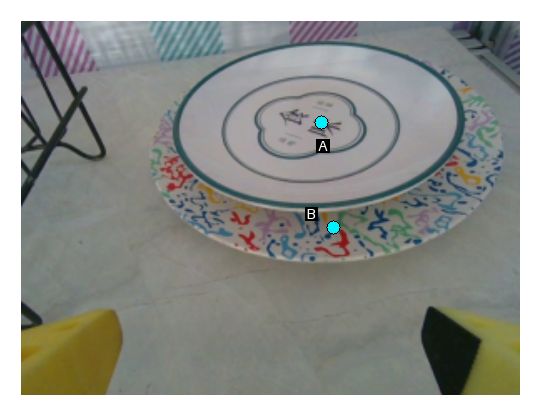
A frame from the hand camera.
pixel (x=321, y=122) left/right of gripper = right
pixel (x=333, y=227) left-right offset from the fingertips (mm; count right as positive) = 36
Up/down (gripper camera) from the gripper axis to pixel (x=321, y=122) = up
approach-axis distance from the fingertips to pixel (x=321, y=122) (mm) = 173
